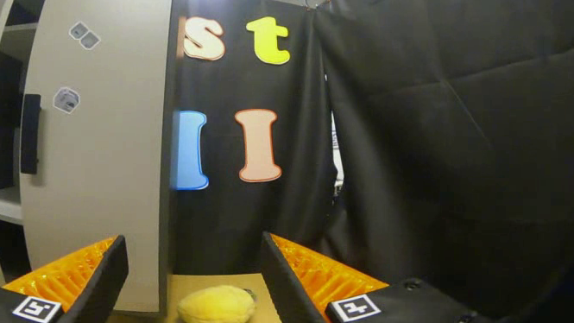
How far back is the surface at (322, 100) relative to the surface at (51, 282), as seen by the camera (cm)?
That's about 106.8 centimetres.
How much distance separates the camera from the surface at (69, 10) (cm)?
29.3 centimetres.
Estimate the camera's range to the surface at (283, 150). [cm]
I'd estimate 108.9 centimetres.
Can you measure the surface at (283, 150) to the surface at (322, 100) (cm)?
It comes to 29.4 centimetres.
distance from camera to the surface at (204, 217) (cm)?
That's 95.8 centimetres.
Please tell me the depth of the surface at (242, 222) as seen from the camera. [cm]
Around 102.7 centimetres.
